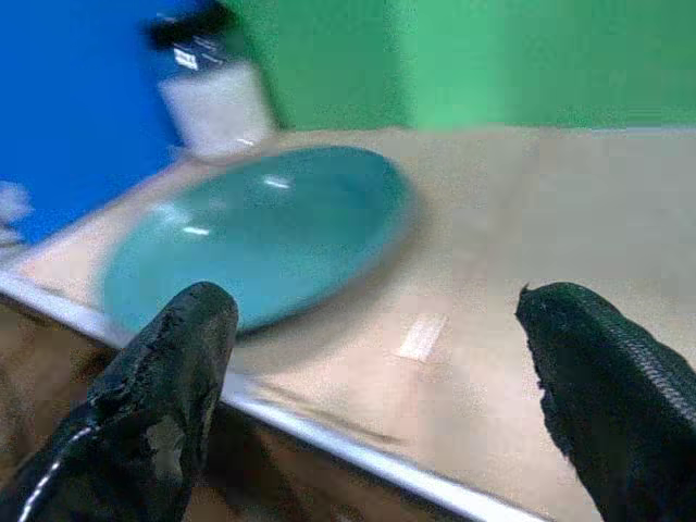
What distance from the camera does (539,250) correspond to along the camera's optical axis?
0.882 feet

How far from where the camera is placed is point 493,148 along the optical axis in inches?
15.26

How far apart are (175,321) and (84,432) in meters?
0.024

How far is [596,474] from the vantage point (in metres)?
0.073

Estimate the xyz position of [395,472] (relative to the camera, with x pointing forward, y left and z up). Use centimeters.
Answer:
(17.8, -1.9, -8.8)

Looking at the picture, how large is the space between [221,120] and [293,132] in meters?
0.094

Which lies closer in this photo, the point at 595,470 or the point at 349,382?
the point at 595,470

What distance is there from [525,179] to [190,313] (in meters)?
0.312

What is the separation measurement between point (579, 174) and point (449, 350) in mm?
193

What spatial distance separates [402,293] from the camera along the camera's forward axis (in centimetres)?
26.2

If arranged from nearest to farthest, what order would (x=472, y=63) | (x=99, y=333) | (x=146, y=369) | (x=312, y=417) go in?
(x=146, y=369) < (x=312, y=417) < (x=99, y=333) < (x=472, y=63)

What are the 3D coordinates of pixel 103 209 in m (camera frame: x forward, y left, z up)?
(0.485, 0.270, 0.052)

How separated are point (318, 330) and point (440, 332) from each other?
6.9 centimetres

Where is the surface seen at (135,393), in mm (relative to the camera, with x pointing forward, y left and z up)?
(62, 30, -19)

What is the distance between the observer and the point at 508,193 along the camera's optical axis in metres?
0.327

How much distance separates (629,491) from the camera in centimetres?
6.5

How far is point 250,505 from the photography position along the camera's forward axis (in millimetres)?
866

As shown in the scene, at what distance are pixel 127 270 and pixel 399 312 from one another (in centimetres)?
20.0

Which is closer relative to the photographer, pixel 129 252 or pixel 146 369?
pixel 146 369

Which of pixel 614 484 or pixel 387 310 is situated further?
pixel 387 310

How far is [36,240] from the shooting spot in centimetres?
45.0

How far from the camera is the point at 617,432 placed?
0.220ft

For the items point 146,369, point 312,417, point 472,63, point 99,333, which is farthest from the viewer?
point 472,63
